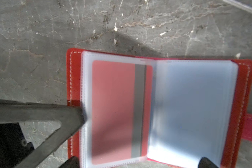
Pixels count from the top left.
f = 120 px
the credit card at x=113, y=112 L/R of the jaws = Left.
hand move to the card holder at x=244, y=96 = 86mm to the right, 40mm up and 24mm forward.
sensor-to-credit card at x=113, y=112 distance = 104mm.
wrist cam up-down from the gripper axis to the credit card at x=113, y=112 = 27mm up.
